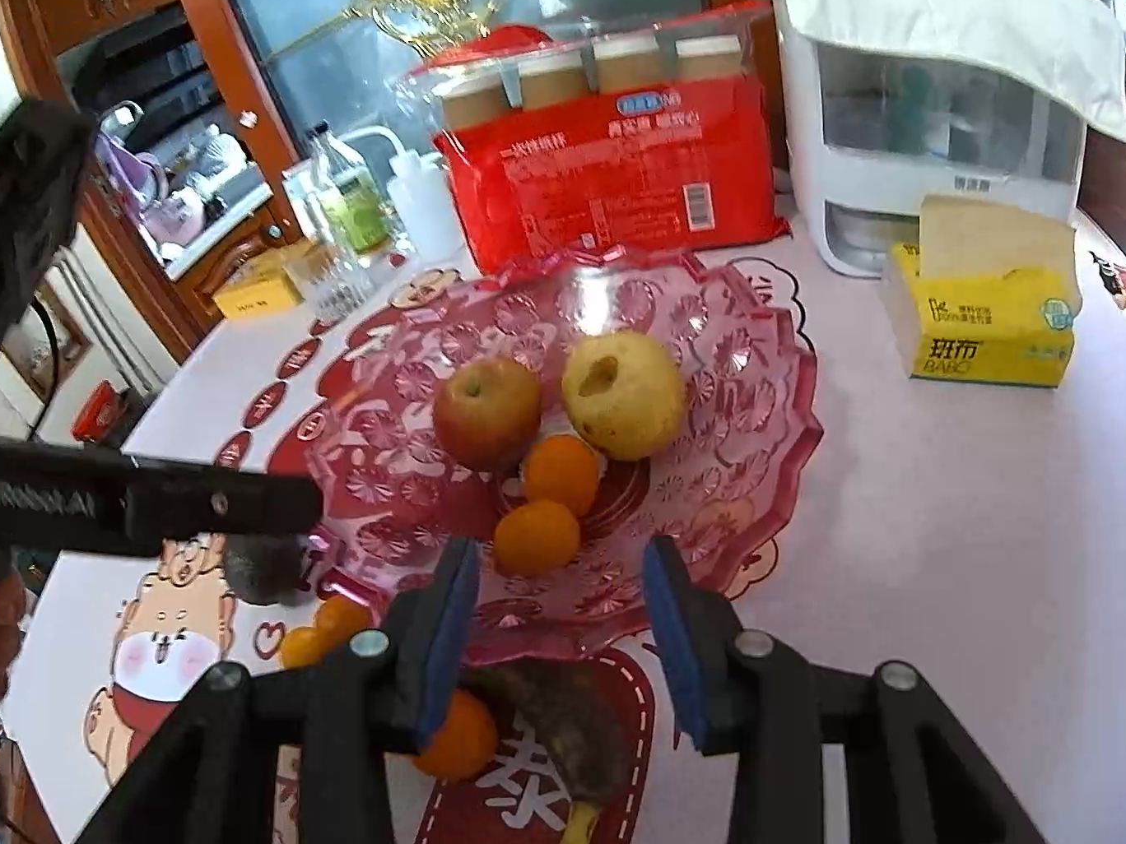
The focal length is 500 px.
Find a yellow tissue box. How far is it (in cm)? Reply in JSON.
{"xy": [986, 328], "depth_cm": 22.2}
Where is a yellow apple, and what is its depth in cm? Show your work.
Location: (624, 398)
Edge pixels: (612, 332), (636, 462)
Size in pixels = √((636 - 612)² + (462 - 332)²) = 132 px
Actual size ≈ 7.1 cm
Distance from the camera = focal length × actual size / size in pixels = 500 × 7.1 / 132 = 26.9 cm
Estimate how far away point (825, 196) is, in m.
0.305
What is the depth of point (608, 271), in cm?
33.2
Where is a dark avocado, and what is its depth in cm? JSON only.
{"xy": [262, 571], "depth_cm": 25.4}
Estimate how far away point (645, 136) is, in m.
0.350
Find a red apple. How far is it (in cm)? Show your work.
Location: (488, 410)
Edge pixels: (484, 472), (489, 357)
Size in pixels = √((489 - 484)² + (472 - 357)²) = 115 px
Actual size ≈ 6.6 cm
Distance from the camera = focal length × actual size / size in pixels = 500 × 6.6 / 115 = 28.7 cm
